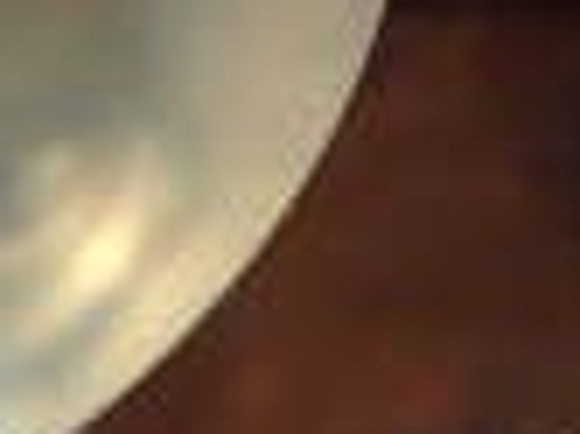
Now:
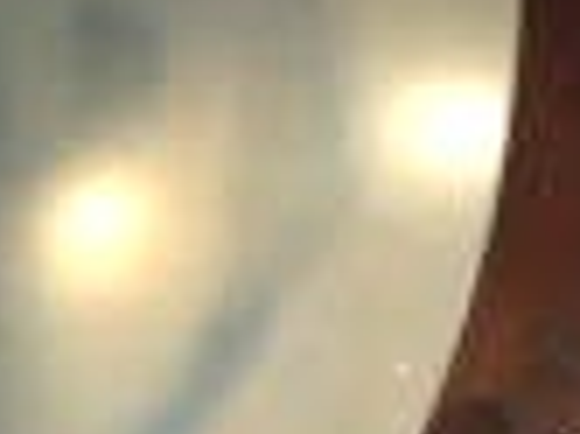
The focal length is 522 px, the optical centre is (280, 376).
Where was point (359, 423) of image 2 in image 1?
[295, 99]
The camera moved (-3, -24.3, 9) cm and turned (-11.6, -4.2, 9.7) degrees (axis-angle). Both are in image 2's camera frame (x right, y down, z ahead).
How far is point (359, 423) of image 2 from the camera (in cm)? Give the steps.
In image 1: (295, 99)
Lens distortion: too large to triangulate
Estimated depth ≈ 16.9 cm
